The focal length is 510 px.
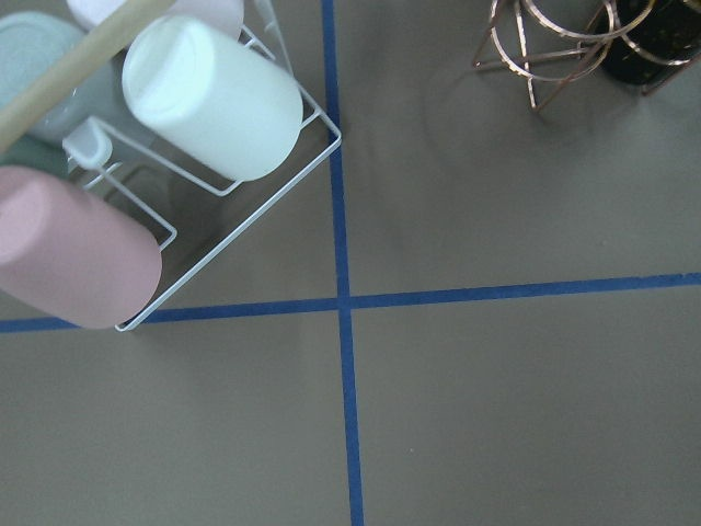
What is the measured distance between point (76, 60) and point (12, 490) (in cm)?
34.2

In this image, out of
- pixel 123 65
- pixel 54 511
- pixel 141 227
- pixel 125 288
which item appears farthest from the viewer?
pixel 54 511

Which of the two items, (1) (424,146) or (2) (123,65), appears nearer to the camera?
(2) (123,65)

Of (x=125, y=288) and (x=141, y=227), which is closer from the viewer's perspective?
(x=125, y=288)

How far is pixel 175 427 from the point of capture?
1.301 feet

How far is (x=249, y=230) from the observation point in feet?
1.33

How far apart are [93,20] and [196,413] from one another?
0.910 ft

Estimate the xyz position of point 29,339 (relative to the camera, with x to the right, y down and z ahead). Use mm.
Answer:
(-255, 58, 402)

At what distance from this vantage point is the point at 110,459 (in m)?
0.40

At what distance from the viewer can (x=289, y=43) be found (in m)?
0.41

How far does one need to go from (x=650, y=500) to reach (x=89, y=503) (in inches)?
17.02

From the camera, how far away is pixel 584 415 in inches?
15.46

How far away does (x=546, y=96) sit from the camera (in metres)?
0.41

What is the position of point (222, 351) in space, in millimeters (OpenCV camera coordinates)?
(-101, 67, 400)

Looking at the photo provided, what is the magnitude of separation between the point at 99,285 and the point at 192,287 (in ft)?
0.37

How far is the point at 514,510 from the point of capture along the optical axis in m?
0.39

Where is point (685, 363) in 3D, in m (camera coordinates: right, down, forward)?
(0.259, 0.075, 0.394)

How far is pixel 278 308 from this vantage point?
1.318ft

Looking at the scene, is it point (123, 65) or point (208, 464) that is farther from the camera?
point (208, 464)

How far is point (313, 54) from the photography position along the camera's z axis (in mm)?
413

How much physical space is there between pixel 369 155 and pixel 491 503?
28.7cm

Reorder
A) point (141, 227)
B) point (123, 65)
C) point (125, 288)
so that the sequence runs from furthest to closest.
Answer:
point (141, 227)
point (125, 288)
point (123, 65)

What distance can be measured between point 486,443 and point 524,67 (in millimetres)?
298
